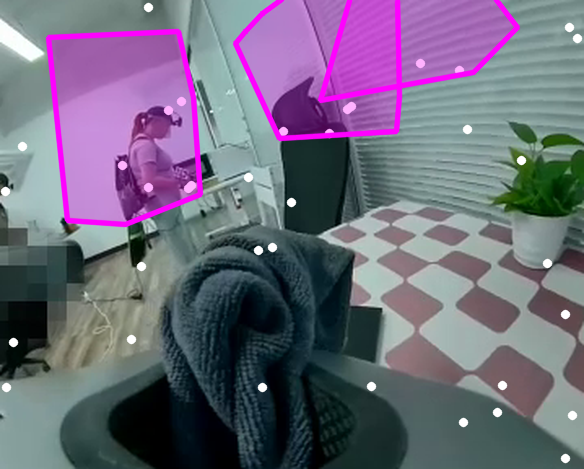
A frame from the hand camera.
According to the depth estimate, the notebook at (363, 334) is 1 foot from the camera.
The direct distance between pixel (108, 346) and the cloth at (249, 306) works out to 7 feet.
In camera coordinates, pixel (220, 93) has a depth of 7 feet.
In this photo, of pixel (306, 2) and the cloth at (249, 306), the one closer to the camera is the cloth at (249, 306).
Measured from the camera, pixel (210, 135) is 11 feet away.
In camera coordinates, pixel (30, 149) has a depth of 7 feet.
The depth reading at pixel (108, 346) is 5 feet.
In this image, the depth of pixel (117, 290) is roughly 7 feet.
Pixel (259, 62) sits 4 feet from the camera.
